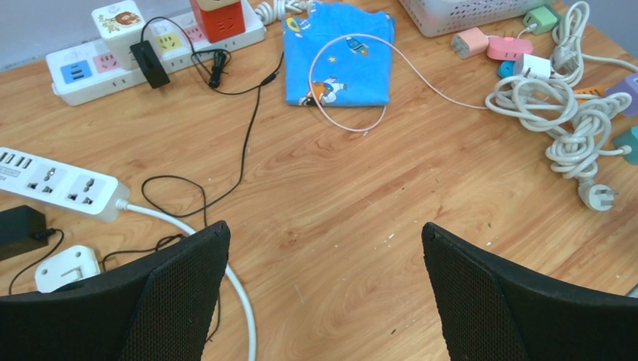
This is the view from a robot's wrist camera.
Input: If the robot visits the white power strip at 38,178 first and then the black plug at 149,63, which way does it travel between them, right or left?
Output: right
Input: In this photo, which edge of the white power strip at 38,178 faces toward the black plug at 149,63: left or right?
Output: right
